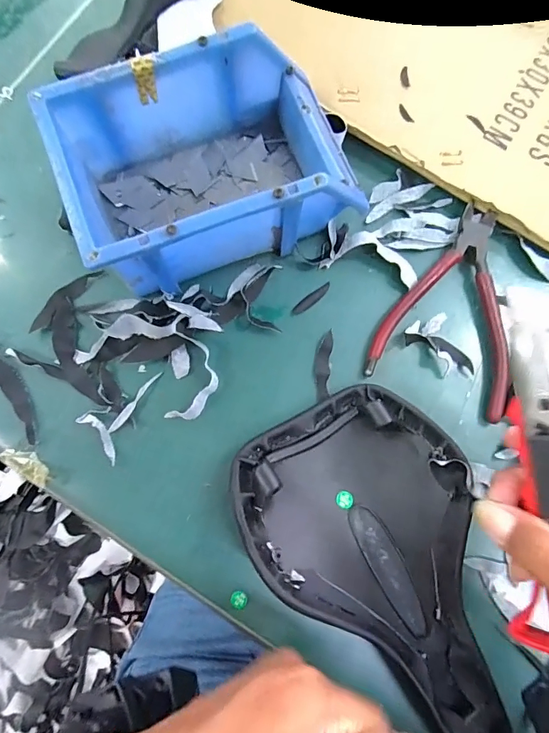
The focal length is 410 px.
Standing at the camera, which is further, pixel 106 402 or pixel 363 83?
pixel 363 83

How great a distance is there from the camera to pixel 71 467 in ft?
0.889

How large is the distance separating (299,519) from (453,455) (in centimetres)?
9.7

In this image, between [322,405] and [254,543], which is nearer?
[254,543]

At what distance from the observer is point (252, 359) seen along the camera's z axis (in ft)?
0.960

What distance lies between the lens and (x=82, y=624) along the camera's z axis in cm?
79.9

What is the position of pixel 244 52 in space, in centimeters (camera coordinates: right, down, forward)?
(-1.9, -20.0, 26.4)

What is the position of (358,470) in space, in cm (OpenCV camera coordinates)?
(5.2, 6.4, 25.7)

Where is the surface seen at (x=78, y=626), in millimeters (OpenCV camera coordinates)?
(-377, 500, 797)

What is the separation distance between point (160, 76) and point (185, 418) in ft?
0.709

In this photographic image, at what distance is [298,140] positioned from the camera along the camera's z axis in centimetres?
29.9

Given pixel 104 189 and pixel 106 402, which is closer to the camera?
pixel 106 402

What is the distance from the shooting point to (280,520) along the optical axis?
242mm

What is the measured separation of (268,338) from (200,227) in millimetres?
93

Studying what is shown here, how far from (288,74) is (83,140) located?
14.5 centimetres

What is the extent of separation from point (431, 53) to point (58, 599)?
99.9 cm

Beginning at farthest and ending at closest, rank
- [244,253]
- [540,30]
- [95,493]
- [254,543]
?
[540,30] → [244,253] → [95,493] → [254,543]

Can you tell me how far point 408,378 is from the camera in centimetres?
29.1

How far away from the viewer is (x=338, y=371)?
29.0 cm

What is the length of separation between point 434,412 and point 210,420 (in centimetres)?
15.6

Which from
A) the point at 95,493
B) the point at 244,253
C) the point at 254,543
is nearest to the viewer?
the point at 254,543

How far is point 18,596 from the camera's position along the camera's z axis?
0.769 meters

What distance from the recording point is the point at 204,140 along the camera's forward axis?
1.035 feet
